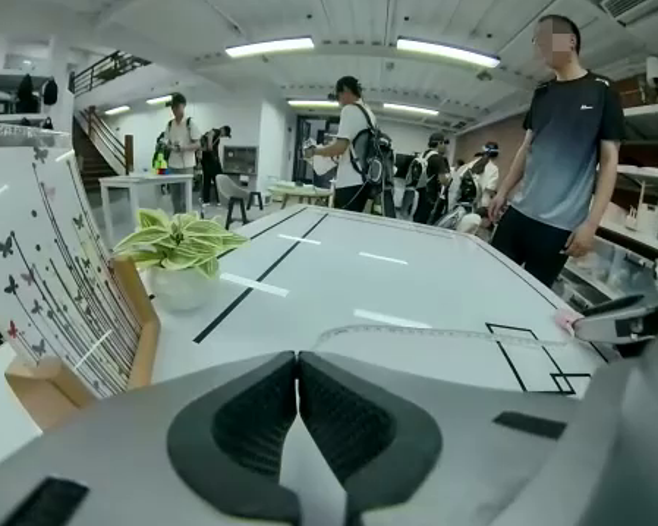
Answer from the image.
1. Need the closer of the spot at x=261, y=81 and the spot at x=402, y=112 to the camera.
spot at x=261, y=81
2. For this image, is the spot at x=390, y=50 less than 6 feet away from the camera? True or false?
false
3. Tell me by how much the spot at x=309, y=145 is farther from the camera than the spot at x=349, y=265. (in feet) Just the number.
4.0
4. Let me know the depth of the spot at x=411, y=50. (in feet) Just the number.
7.6
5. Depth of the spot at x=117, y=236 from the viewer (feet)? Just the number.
6.7
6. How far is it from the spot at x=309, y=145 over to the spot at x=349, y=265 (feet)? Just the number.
5.0
